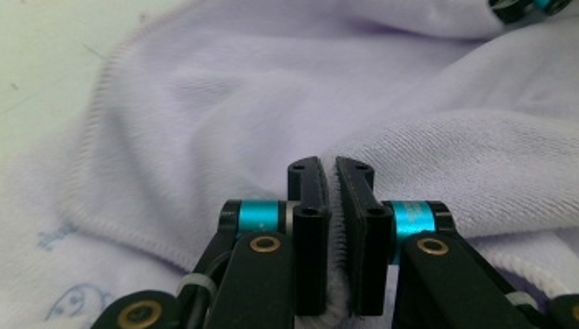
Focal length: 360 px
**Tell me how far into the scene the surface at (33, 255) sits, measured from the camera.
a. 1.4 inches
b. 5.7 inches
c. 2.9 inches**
b.

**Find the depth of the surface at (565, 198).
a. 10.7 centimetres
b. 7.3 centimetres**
a.

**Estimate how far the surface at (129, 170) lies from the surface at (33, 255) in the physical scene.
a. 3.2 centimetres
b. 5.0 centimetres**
b.

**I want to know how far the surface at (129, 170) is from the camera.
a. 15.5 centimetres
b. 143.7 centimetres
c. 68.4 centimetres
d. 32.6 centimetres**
a.

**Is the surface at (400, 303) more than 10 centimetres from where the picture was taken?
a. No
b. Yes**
a.

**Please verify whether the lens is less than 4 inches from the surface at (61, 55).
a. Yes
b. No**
b.

